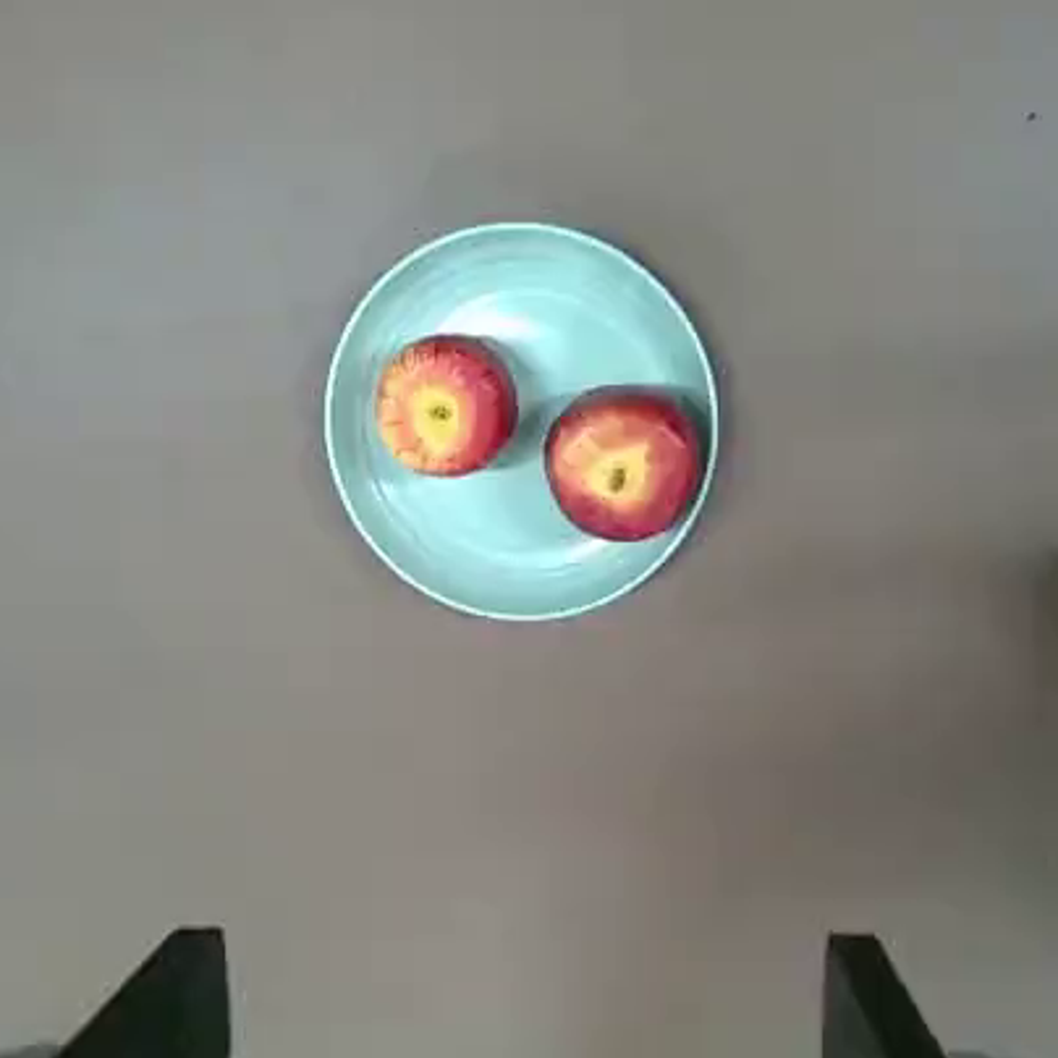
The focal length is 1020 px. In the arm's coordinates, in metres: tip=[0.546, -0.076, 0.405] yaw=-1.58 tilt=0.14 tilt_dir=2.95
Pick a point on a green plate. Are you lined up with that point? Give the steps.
Green plate: pixel (577, 318)
Spot straight below the gripper: (599, 534)
Gap right in the image ≈ -0.012 m
Gap up in the image ≈ 0.101 m
Image right, in the arm's axes = (cos(yaw), sin(yaw)) = (cos(-1.58), sin(-1.58)) = (-0.009, -1.000)
Image up, in the arm's axes = (-sin(yaw), cos(yaw)) = (1.000, -0.009)
Move = gap right * image right + gap up * image up = -0.012 * (-0.009, -1.000) + 0.101 * (1.000, -0.009) = (0.101, 0.011) m
Goal = tip + move = (0.546, -0.076) + (0.101, 0.011) = (0.647, -0.065) m
Length of the move = sqrt(0.101^2 + 0.011^2) = 0.102 m
Lined up (within 0.02 m)? 0.102 >= 0.02, so no
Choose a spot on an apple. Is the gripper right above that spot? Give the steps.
Apple: pixel (443, 388)
Spot straight below the gripper: (599, 534)
Gap right in the image ≈ -0.072 m
Gap up in the image ≈ 0.069 m
Image right, in the arm's axes = (cos(yaw), sin(yaw)) = (cos(-1.58), sin(-1.58)) = (-0.009, -1.000)
Image up, in the arm's axes = (-sin(yaw), cos(yaw)) = (1.000, -0.009)
Move = gap right * image right + gap up * image up = -0.072 * (-0.009, -1.000) + 0.069 * (1.000, -0.009) = (0.070, 0.071) m
Goal = tip + move = (0.546, -0.076) + (0.070, 0.071) = (0.616, -0.005) m
Length of the move = sqrt(0.070^2 + 0.071^2) = 0.100 m
Lined up (within 0.02 m)? 0.100 >= 0.02, so no
